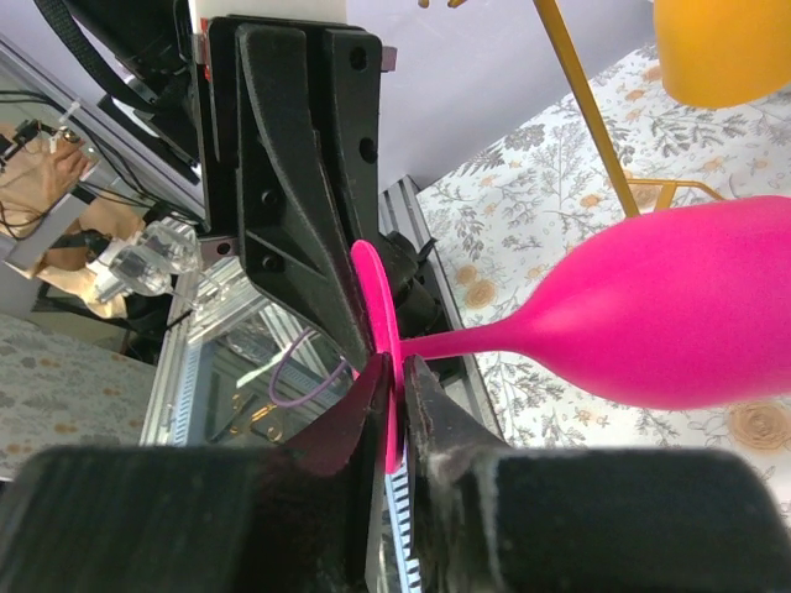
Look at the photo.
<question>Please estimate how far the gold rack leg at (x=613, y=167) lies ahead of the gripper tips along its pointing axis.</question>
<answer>214 millimeters</answer>
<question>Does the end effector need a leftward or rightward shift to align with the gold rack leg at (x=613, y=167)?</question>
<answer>right</answer>
